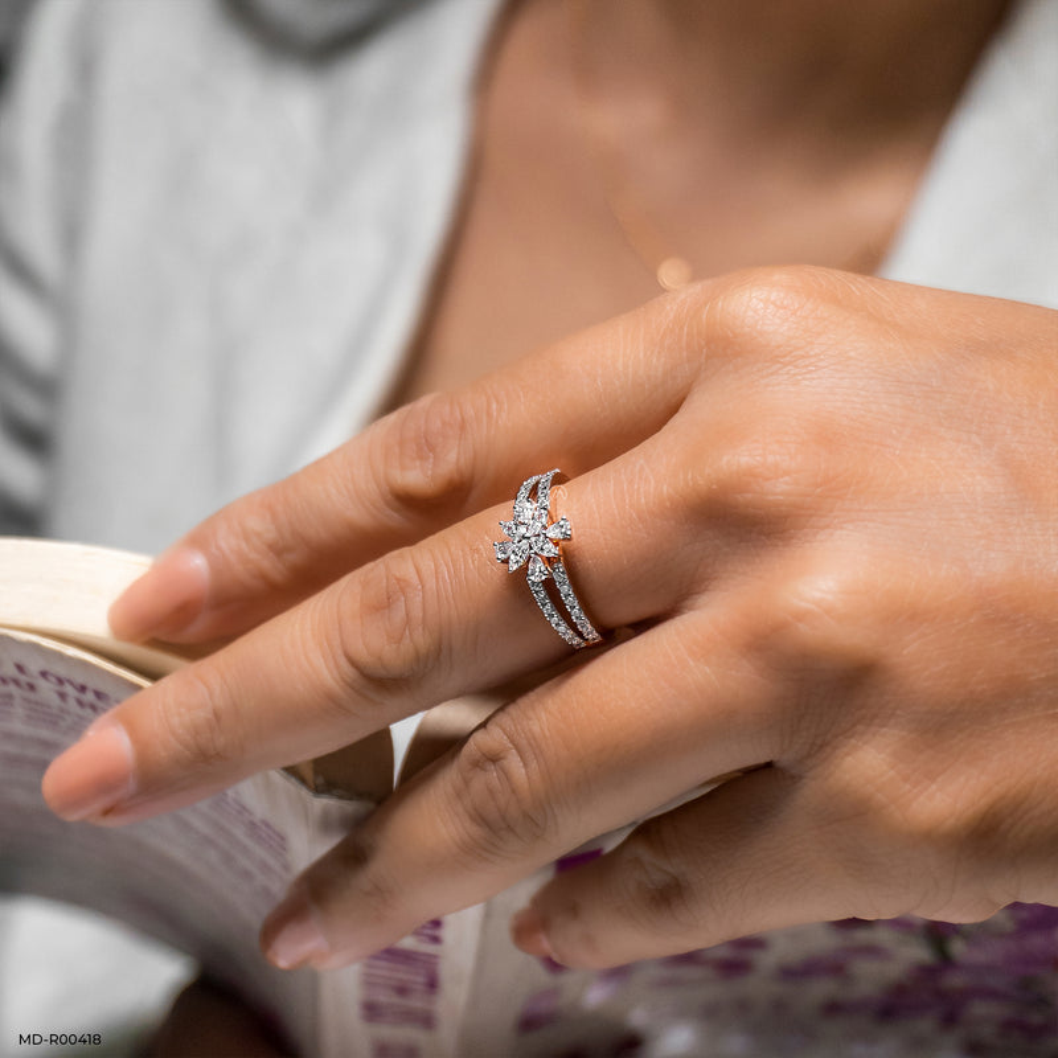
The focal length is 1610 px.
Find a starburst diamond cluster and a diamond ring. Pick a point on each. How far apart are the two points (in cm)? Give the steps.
Starburst diamond cluster: at (530, 540), depth ≈ 17.7 cm
Diamond ring: at (544, 558), depth ≈ 17.6 cm
Offset across the image ≈ 0.2 cm
Depth offset = 17.7 - 17.6 = 0.1 cm
Distance = √(offset across the image² + depth offset²) = √(0.2² + 0.1²) = 0.2 cm
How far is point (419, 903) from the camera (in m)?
0.18
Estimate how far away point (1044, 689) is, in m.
0.17
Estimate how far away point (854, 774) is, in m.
0.17
